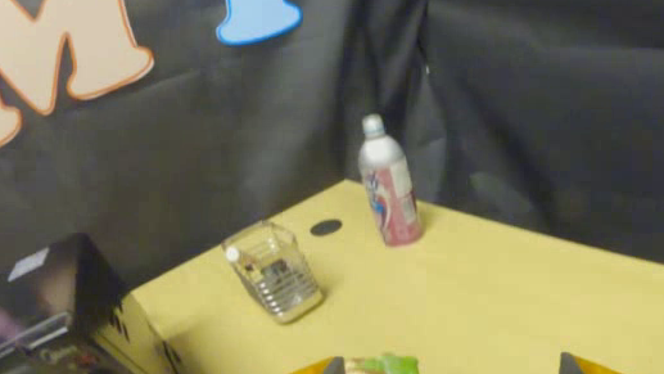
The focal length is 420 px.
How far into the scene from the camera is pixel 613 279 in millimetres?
361

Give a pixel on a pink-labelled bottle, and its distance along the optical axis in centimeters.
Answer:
(388,184), 53.7 centimeters

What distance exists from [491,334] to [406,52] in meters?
0.850

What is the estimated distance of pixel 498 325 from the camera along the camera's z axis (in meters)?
0.359

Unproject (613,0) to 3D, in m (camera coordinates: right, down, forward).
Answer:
(0.515, -0.438, 0.613)

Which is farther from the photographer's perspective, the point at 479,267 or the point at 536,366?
the point at 479,267

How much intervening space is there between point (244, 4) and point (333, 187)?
1.534 ft

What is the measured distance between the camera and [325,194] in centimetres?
84.1

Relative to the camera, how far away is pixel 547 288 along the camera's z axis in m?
0.384

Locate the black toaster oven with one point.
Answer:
(36, 361)

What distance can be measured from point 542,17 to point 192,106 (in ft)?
2.437

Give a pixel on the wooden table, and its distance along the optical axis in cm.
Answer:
[524, 297], 38.5 cm

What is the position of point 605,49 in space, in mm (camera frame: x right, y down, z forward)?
(521, -328, 667)

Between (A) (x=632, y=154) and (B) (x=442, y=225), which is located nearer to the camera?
(B) (x=442, y=225)

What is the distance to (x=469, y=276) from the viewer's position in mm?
446

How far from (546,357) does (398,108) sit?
82.2cm

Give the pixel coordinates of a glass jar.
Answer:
[275, 271]

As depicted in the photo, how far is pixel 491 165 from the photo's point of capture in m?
1.040

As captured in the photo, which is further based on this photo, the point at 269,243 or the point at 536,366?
the point at 269,243

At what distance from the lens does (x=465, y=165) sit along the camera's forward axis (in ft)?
3.660

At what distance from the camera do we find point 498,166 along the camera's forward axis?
1.022 metres
